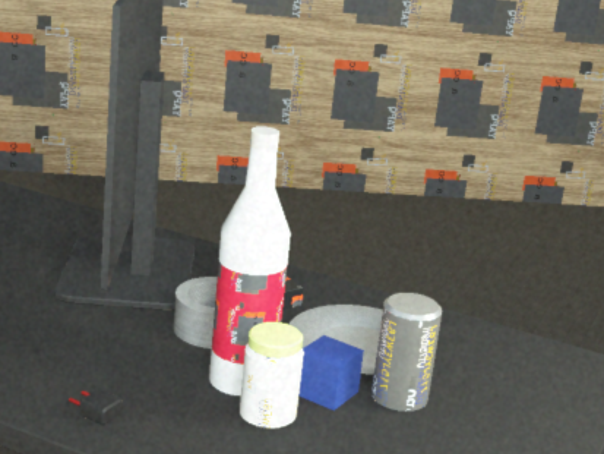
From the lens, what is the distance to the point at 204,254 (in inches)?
62.44

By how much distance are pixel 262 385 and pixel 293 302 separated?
1.024 ft

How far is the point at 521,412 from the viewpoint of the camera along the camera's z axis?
1251mm

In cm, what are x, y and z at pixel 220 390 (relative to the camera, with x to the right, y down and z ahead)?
(-9.3, 18.5, 123.2)

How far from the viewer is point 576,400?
128.9 cm

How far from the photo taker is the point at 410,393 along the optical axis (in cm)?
121.3

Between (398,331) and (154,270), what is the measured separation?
0.437 metres

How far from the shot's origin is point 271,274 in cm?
117.7

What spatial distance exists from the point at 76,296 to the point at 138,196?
0.498 feet

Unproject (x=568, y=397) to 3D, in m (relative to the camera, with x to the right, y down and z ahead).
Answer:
(0.321, 0.205, 1.294)

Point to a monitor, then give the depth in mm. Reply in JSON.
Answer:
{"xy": [132, 167], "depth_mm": 1380}

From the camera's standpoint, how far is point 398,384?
1209 millimetres

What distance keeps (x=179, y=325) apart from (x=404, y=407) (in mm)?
302

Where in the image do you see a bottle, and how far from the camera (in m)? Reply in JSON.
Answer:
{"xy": [249, 264], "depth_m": 1.166}

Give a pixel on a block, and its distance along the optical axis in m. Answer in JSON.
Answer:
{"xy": [329, 372], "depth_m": 1.204}

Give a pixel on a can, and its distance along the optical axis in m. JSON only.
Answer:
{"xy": [405, 352], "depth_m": 1.193}

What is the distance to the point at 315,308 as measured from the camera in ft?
4.660

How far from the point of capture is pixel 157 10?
5.033 feet
